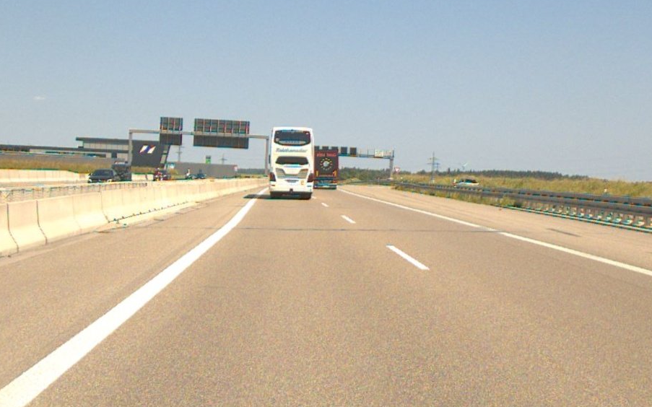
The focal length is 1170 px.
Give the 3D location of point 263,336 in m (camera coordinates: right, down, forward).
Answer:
(-0.59, 1.21, 11.13)

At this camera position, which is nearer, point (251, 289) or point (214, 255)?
point (251, 289)

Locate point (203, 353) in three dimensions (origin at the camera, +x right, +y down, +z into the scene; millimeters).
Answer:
(-1059, 1242, 10156)

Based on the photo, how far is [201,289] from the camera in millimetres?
15301

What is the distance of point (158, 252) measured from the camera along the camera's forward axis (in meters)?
22.4

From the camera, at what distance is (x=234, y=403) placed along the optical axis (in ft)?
26.0

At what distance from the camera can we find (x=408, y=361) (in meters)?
9.73

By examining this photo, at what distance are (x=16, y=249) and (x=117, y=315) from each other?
29.4 ft

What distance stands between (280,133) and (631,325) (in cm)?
5398

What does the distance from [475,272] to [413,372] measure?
9672mm

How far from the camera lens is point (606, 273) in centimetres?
1886

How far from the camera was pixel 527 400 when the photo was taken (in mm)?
8138

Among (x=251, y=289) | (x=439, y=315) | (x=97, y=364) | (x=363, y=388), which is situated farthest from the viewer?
(x=251, y=289)

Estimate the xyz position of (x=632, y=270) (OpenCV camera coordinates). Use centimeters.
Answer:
(521, 109, 1990)

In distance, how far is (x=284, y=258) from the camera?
2089 cm

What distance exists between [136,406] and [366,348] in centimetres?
318

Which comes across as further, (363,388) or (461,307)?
(461,307)

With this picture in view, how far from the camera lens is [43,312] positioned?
1272 cm

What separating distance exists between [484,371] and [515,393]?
1.19 metres

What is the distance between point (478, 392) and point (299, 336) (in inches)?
122

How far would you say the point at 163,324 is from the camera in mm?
11902

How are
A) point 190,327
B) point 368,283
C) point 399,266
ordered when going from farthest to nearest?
1. point 399,266
2. point 368,283
3. point 190,327

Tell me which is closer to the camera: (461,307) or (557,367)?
(557,367)
